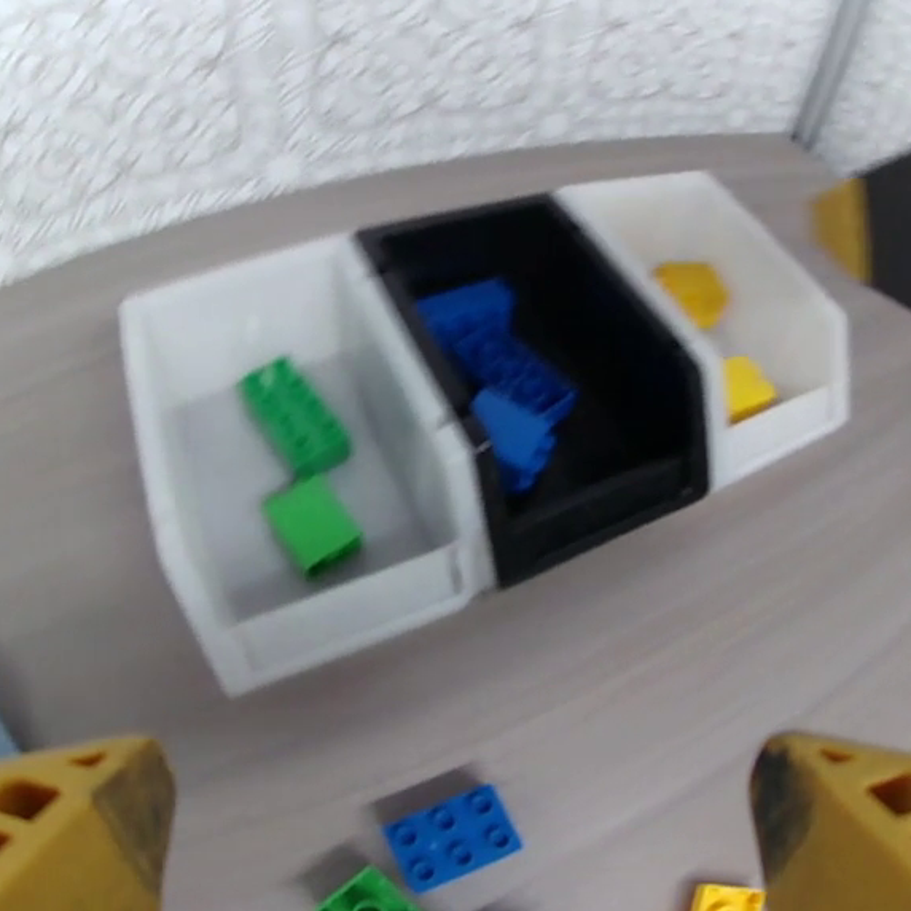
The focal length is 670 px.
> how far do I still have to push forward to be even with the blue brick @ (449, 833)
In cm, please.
7.8 cm.
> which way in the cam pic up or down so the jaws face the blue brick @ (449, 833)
Down.
